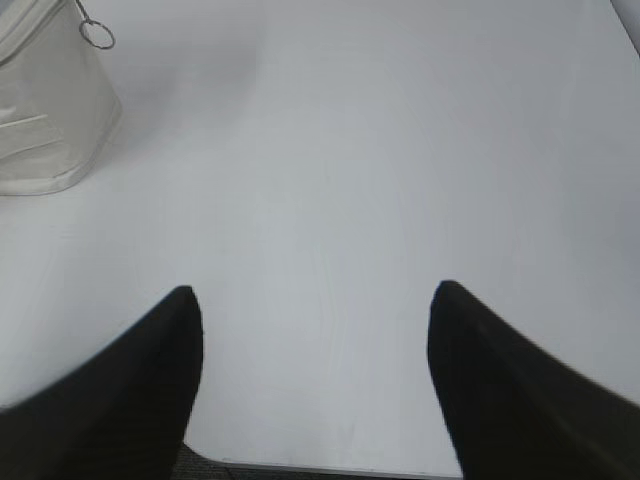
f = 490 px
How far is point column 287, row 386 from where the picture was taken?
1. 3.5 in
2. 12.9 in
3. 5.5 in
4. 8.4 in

2

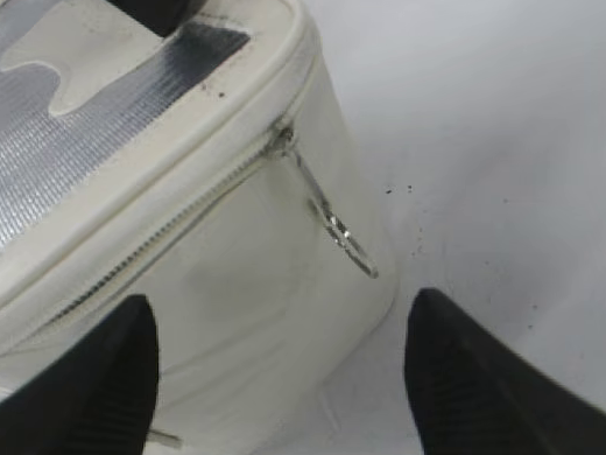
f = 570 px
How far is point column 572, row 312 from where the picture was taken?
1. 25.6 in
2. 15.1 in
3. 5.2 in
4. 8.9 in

4

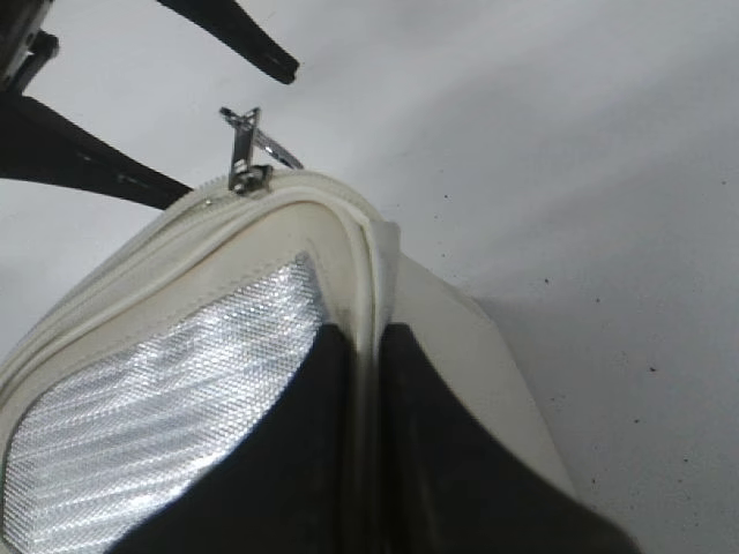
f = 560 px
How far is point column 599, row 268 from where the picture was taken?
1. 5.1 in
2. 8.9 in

2

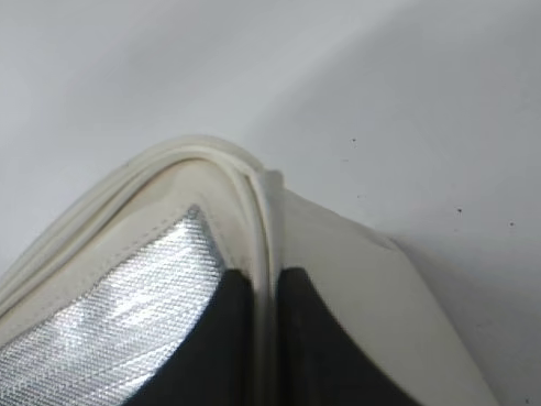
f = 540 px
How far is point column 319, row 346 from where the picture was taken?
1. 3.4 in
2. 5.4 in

1

